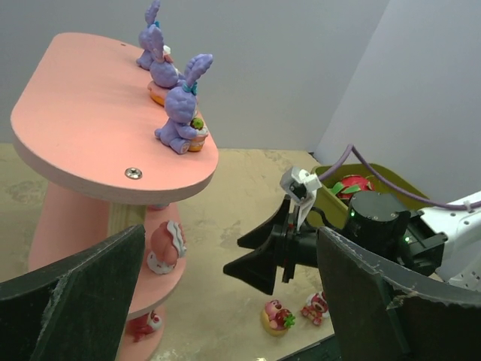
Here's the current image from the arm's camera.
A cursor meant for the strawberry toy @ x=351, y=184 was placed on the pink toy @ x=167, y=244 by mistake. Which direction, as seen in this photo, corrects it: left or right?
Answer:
right
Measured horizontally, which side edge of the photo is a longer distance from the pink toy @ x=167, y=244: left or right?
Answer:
right
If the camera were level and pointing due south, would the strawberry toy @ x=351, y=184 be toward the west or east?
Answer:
west
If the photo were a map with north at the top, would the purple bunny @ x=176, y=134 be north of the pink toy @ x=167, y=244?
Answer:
yes
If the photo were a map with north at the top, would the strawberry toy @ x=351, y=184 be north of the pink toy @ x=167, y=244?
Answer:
yes
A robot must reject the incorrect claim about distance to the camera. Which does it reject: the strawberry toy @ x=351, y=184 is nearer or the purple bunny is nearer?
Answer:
the strawberry toy is nearer
